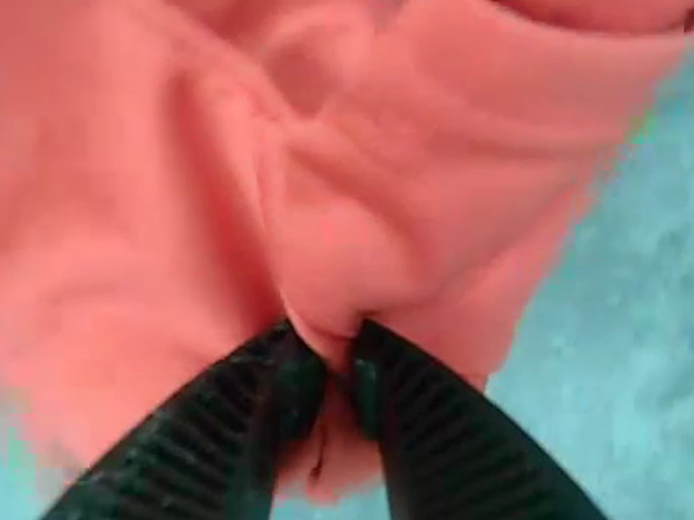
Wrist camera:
Query: Farther one, the surface at 296,0 or the surface at 360,500?
Result: The surface at 360,500.
Query: i need the depth for the surface at 237,193
Result: About 16.4 cm.
Query: what is distance of the surface at 654,406 to the camera
Result: About 21.4 cm.
Query: Does the surface at 193,411 appear deeper in the image than the surface at 684,313?
Result: No.
Query: How far into the scene is the surface at 656,134, counting from the camera?
Result: About 17.8 cm.
